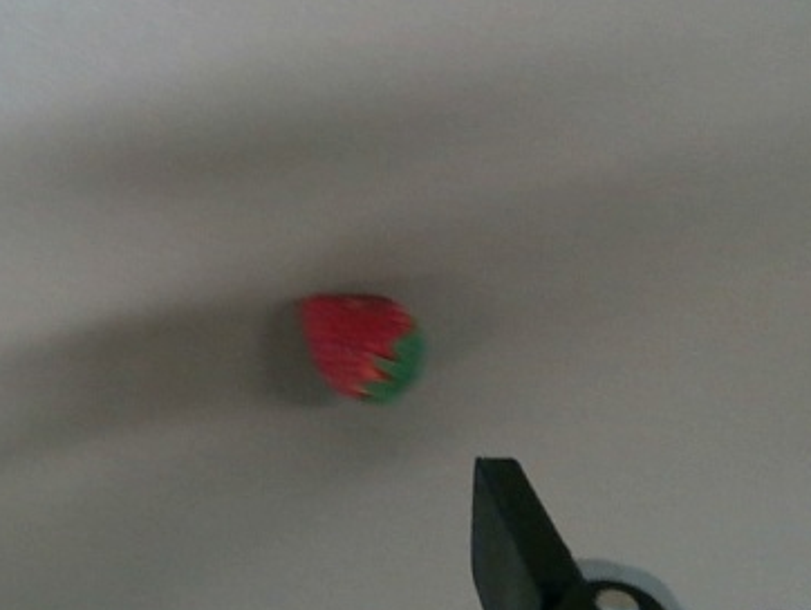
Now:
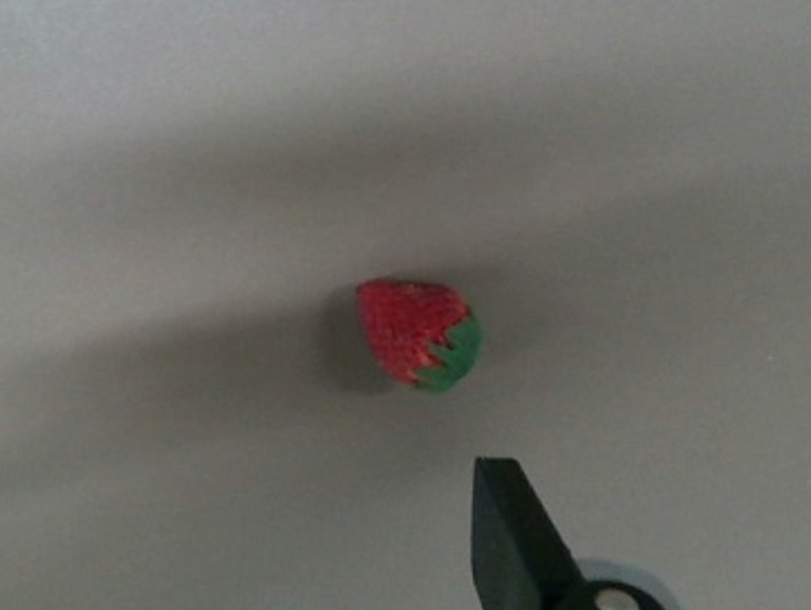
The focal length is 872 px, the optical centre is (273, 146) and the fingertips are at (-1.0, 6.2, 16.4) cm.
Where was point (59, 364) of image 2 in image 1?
[3, 365]
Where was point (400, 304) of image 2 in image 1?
[344, 319]
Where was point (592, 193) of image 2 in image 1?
[527, 195]
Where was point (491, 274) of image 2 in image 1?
[432, 280]
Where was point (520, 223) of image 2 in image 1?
[459, 227]
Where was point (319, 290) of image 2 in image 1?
[260, 296]
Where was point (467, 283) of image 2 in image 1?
[409, 291]
